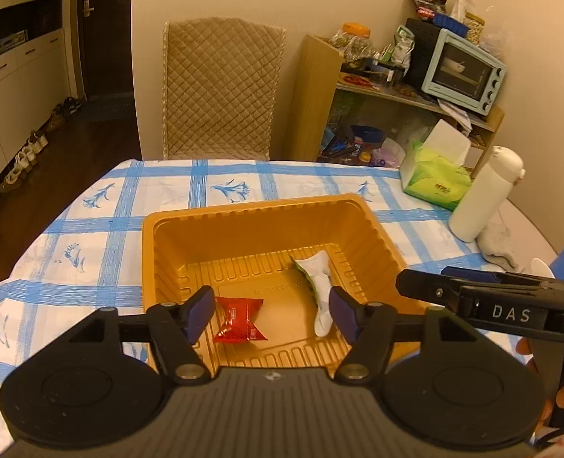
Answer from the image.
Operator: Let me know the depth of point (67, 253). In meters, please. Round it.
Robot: 0.30 m.
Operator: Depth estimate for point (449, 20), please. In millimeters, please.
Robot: 694 mm.
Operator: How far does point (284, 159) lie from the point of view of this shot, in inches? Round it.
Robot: 54 in.
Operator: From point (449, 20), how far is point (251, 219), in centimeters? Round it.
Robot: 110 cm.
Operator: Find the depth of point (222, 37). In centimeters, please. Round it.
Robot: 79 cm.
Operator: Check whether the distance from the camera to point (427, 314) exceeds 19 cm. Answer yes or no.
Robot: No.
